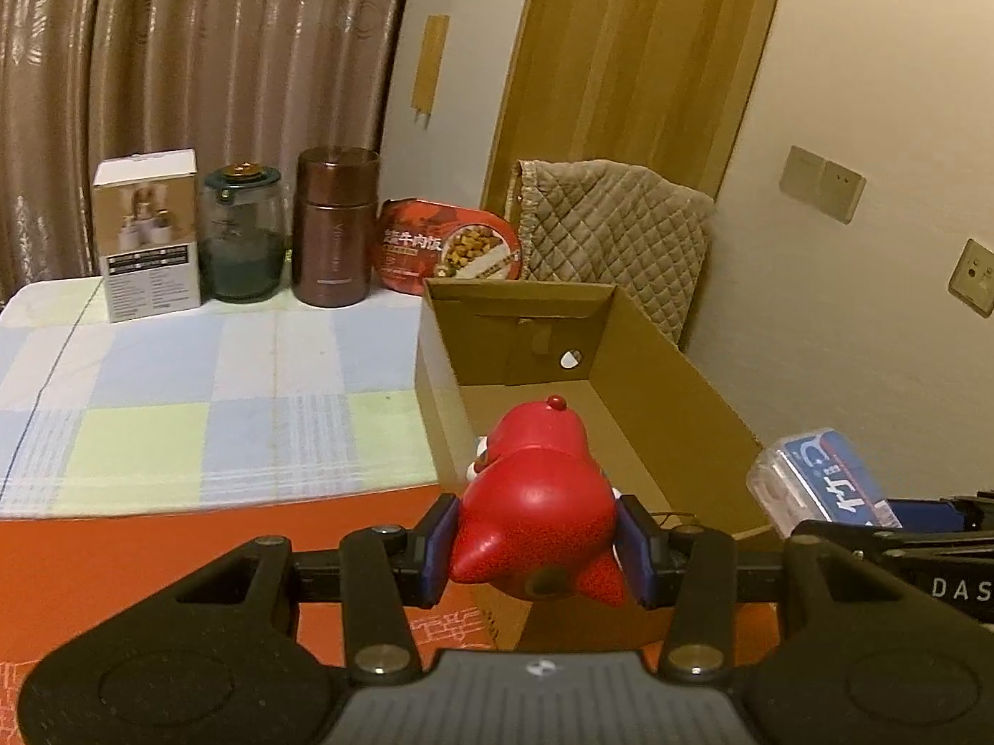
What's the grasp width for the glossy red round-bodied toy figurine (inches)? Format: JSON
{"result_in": 1.6}

